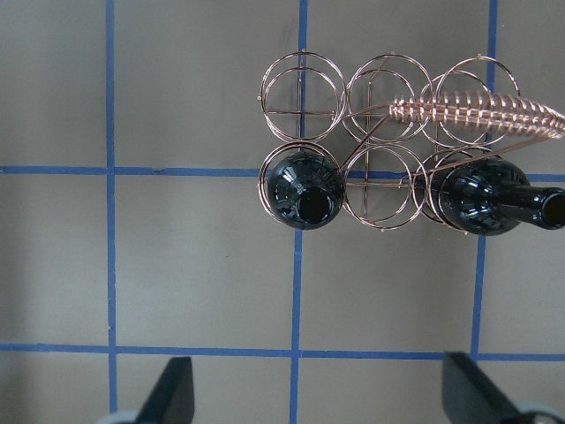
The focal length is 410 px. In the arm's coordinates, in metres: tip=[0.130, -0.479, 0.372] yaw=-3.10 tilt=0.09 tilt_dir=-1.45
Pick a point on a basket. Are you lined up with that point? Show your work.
Basket: at (388, 89)
Where the gripper would land: (296, 249)
Gap right in the image ≈ 0.121 m
Gap up in the image ≈ 0.202 m
Image right, in the arm's axes = (cos(yaw), sin(yaw)) = (cos(-3.10), sin(-3.10)) = (-0.999, -0.042)
Image up, in the arm's axes = (-sin(yaw), cos(yaw)) = (0.042, -0.999)
Move = gap right × image right + gap up × image up = 0.121 × (-0.999, -0.042) + 0.202 × (0.042, -0.999) = (-0.112, -0.207) m
New position = tip + move = (0.130, -0.479) + (-0.112, -0.207) = (0.018, -0.686) m
Distance to move = √((-0.112)² + (-0.207)²) = 0.235 m
Lined up (within 0.02 m)? 0.235 ≥ 0.02, so no
